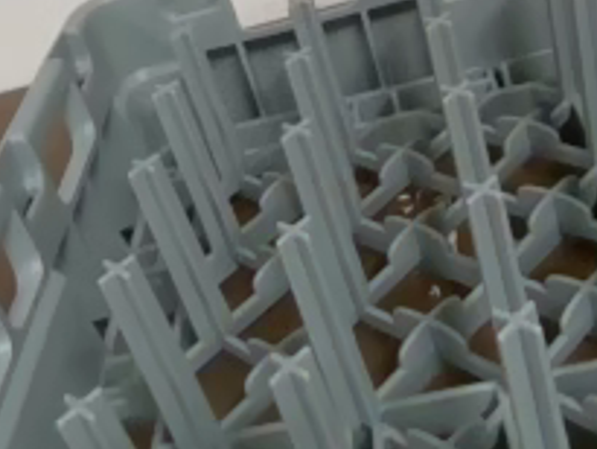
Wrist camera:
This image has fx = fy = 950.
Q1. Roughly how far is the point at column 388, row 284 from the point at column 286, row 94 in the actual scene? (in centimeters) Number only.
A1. 14.6

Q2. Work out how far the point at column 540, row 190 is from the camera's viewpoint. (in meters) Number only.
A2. 0.360

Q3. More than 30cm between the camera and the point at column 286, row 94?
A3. yes

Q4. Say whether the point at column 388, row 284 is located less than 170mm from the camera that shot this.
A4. no

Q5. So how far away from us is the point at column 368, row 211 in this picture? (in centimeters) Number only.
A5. 40.6

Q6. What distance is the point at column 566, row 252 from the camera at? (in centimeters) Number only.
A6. 35.6

